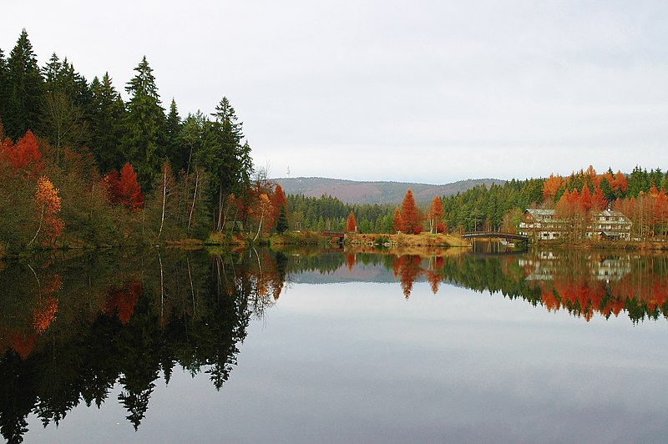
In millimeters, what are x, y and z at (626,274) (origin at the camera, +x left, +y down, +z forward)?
(-19977, 3619, 37531)

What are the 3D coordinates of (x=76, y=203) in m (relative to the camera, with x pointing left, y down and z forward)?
(19.49, -1.42, 41.59)

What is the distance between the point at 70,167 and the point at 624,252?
70991 mm

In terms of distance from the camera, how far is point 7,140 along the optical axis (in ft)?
136

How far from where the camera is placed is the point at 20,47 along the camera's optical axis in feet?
196

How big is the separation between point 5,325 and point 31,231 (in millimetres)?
22618

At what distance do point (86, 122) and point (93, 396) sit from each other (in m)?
52.9

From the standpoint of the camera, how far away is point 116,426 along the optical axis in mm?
8195

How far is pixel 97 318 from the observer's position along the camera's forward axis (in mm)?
15570

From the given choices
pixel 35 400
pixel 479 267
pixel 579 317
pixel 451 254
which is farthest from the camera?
pixel 451 254

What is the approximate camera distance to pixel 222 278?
92.7 ft

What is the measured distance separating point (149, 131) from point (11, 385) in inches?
2032

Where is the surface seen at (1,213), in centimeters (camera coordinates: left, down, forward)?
(1891, -50, 3125)

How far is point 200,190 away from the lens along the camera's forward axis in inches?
2312

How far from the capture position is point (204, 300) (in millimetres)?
20172

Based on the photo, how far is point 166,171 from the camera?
181 ft

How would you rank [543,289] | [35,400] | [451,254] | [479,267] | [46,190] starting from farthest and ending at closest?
1. [451,254]
2. [479,267]
3. [46,190]
4. [543,289]
5. [35,400]

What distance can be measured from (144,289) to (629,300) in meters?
20.7

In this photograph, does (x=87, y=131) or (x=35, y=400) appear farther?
(x=87, y=131)

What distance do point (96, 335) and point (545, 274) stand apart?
102 ft

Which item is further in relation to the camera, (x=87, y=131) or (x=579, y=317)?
(x=87, y=131)

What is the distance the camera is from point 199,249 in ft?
180

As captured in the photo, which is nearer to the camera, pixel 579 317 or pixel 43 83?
pixel 579 317
